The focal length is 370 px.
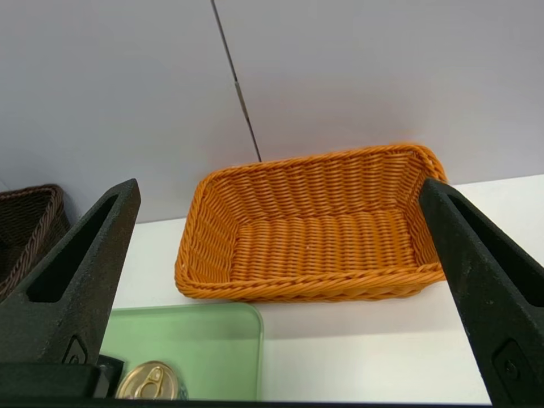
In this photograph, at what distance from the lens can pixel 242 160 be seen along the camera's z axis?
50.2 cm

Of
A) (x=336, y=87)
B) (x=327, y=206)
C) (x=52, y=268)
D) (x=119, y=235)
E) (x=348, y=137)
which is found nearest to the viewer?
(x=52, y=268)

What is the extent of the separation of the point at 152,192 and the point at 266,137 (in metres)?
0.20

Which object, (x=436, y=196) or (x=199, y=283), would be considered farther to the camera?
(x=199, y=283)

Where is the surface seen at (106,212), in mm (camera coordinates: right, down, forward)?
(-46, 2, 98)

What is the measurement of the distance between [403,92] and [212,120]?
227 millimetres

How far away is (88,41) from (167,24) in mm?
94

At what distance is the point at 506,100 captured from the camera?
1.424 ft

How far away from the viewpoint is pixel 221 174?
1.637ft

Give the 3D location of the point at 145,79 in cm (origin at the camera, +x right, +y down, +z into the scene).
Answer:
(-14.8, -14.6, 42.1)

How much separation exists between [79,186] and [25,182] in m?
0.09

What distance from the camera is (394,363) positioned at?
37.3cm

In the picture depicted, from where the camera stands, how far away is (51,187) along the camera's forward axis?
52.9cm

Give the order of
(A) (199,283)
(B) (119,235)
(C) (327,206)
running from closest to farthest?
(B) (119,235)
(A) (199,283)
(C) (327,206)

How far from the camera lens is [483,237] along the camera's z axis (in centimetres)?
9.7

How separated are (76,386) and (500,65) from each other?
47.7cm

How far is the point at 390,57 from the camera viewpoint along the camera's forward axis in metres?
0.40

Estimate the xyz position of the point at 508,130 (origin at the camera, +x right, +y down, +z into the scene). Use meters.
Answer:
(0.285, -0.089, 0.463)

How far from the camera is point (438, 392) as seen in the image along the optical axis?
34.7 centimetres

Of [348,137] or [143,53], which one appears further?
[348,137]

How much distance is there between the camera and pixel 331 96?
0.43 metres

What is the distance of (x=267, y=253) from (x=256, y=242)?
2.5cm
